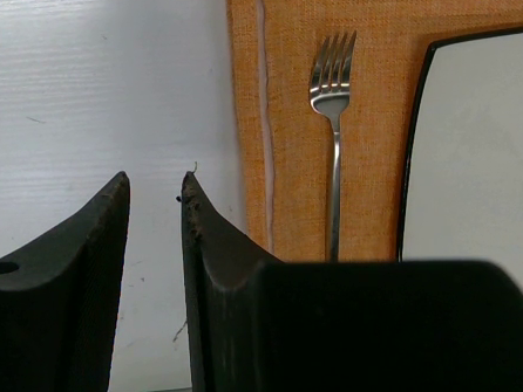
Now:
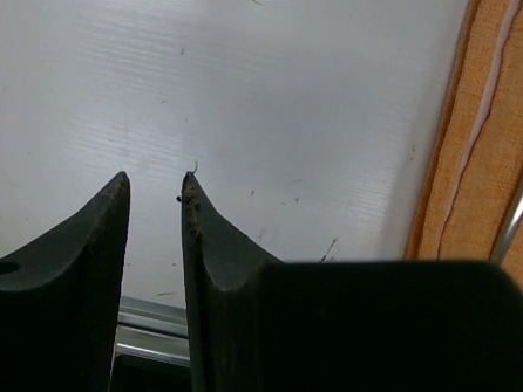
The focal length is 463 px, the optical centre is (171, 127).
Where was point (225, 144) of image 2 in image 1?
hidden
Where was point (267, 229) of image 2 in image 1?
[126, 313]
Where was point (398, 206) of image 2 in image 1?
hidden
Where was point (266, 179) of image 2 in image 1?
hidden
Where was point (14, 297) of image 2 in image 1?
on the gripper
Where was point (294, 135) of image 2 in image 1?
hidden
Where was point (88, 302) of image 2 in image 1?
on the gripper
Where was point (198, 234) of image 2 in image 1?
on the gripper
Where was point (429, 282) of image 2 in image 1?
on the gripper
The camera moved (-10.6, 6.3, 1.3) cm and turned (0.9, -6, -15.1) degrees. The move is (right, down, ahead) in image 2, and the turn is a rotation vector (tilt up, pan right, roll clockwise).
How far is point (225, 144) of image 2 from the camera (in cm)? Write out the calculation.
Match in image 1: hidden, so can't triangulate
Depth ≈ 32.3 cm
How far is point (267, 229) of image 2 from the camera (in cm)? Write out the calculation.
Match in image 1: (126, 313)
Lens distortion: small
With the camera's turn undone = (126, 313) rotated by (-0.9, 6, 15.1) degrees = (126, 308)
Shift in x = 126 - 267 = -141 px
Pixels from centre = 126 - 171 = -45 px
Depth = (focal length × move right - pixels from centre × move ahead) / shift = (463 × (-10.6) - (-45) × 1.3) / (-141) = (-4907.8 - (-58.5)) / (-141) = -4849.3 / (-141) = 34.4 cm
